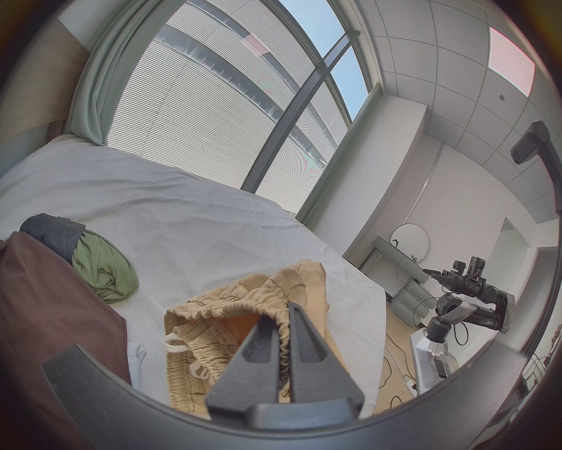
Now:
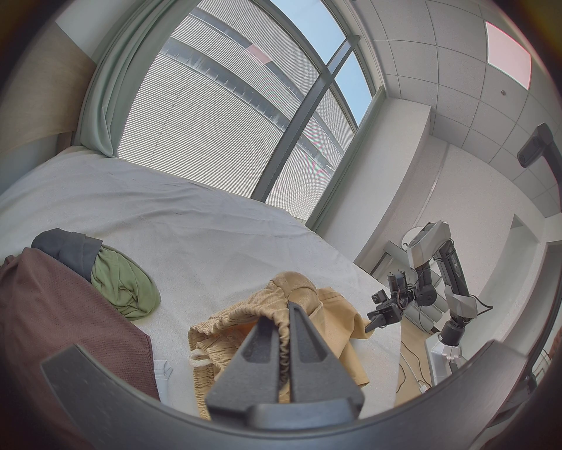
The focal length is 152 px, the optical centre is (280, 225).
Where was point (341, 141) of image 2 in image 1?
[335, 135]
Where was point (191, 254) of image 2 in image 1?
[173, 240]
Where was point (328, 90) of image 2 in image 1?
[324, 84]
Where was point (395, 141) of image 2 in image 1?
[388, 138]
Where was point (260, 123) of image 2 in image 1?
[255, 114]
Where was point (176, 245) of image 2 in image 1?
[159, 231]
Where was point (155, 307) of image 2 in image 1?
[133, 290]
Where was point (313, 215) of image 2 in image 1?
[303, 208]
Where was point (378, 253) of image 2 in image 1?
[367, 248]
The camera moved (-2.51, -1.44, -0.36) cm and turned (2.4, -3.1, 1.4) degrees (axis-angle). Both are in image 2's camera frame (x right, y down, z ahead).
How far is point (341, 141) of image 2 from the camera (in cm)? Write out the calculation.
In image 1: (335, 135)
Lens distortion: too large to triangulate
Depth by eye ≈ 189.8 cm
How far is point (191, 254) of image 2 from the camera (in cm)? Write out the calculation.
In image 1: (173, 240)
Lens distortion: too large to triangulate
Depth by eye ≈ 36.2 cm
